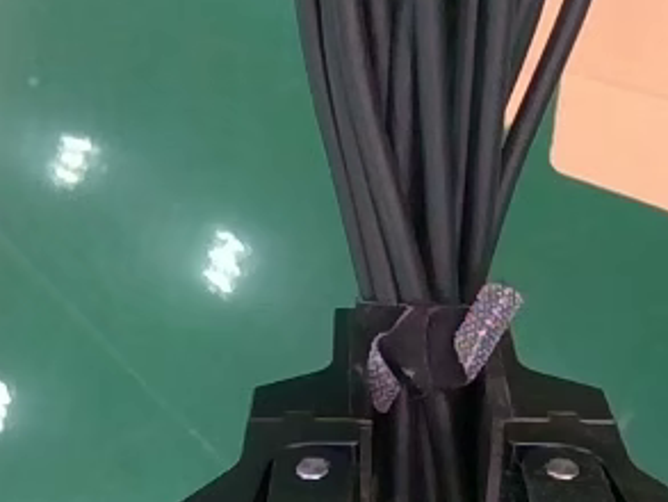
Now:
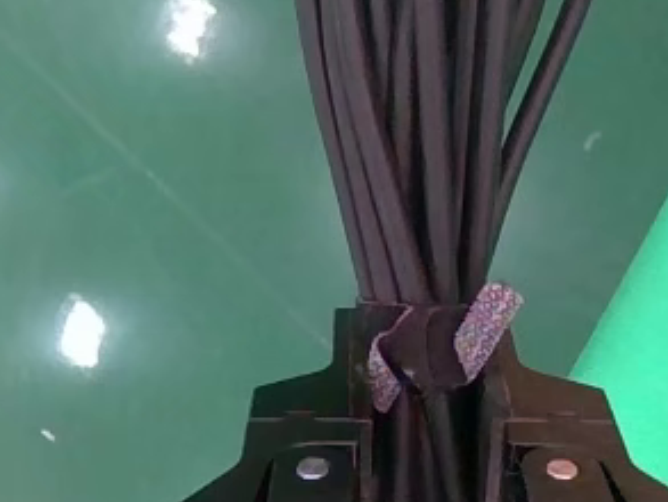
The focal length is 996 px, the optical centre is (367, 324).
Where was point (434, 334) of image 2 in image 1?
on the gripper
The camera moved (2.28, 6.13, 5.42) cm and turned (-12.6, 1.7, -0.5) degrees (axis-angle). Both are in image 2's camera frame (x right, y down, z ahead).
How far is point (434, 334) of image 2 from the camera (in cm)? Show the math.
Same point in image 1: it moves with the camera, so can't triangulate
Estimated depth ≈ 14.4 cm
